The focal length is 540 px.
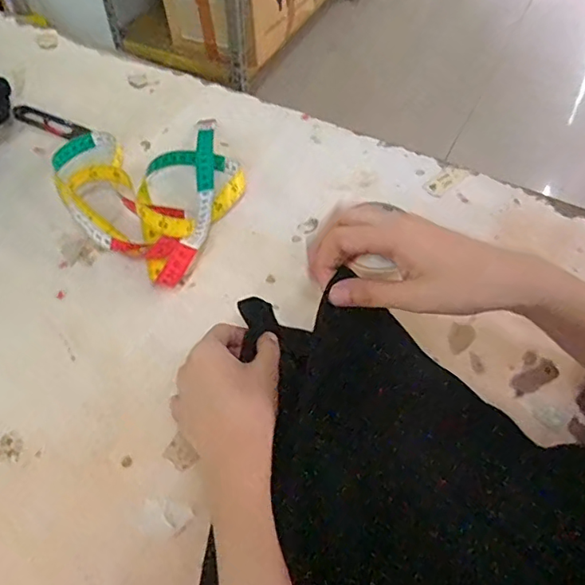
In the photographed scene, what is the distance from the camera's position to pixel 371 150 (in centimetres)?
58.6

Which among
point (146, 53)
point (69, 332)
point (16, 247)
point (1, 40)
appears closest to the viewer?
point (69, 332)

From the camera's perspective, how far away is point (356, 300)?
1.119 feet

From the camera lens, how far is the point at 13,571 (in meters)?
0.357

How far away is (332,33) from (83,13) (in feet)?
3.086

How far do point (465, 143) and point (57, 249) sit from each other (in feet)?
7.122

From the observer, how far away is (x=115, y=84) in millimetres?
662

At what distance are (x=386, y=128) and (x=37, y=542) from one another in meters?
2.270

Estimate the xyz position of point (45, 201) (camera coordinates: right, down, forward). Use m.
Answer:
(-0.248, -0.092, 0.539)

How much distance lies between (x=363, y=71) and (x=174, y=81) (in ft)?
5.930

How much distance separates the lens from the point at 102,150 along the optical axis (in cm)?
57.7

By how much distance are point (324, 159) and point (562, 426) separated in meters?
0.346

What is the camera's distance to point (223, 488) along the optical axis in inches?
12.82

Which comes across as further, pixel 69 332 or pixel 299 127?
pixel 299 127

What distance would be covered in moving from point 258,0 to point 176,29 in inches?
11.20

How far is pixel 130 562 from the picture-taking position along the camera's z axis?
1.172 ft

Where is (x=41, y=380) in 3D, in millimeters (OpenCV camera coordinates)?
(-202, 71, 431)

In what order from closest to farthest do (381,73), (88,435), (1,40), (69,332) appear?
(88,435), (69,332), (1,40), (381,73)

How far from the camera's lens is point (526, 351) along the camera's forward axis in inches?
17.44

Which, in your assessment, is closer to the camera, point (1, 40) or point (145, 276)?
point (145, 276)

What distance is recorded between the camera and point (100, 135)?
0.589m

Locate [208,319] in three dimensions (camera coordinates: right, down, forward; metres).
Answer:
(-0.073, 0.024, 0.466)
